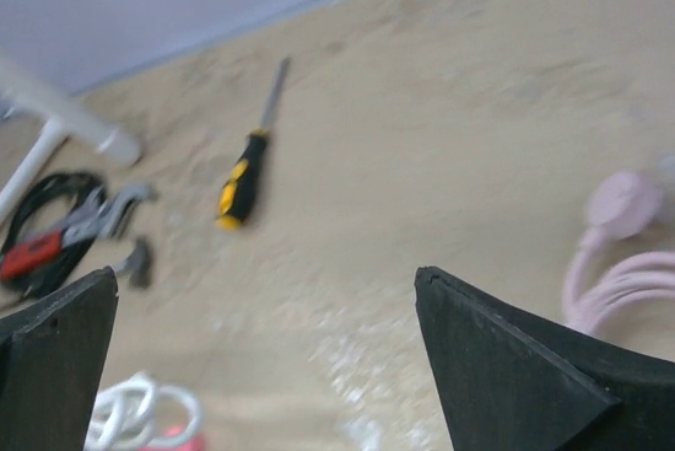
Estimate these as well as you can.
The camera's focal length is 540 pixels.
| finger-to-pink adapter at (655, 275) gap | 254 mm |
